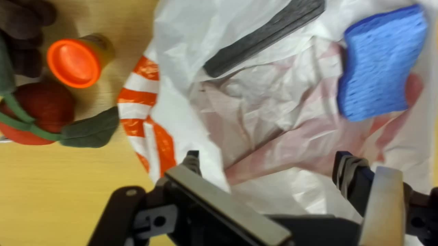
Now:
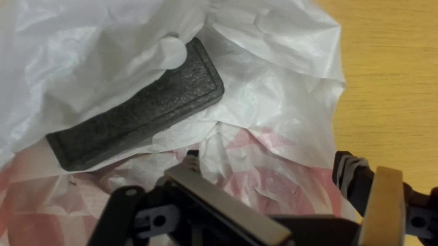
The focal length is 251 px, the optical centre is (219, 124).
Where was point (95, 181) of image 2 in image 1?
[217, 88]
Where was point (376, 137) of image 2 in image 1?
out of view
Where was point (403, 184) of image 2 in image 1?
on the gripper
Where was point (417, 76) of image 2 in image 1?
out of view
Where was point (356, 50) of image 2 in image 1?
out of view
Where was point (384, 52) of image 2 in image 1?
out of view
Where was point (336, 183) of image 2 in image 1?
on the gripper
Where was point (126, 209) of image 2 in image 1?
on the gripper
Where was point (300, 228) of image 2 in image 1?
on the gripper
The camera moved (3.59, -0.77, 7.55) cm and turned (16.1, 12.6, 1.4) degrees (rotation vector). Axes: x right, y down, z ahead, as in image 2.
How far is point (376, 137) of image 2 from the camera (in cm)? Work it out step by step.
Match in image 1: out of view, so can't triangulate
Estimated depth ≈ 26.7 cm
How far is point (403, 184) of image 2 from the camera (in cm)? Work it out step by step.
Match in image 1: it moves with the camera, so can't triangulate
Estimated depth ≈ 11.4 cm
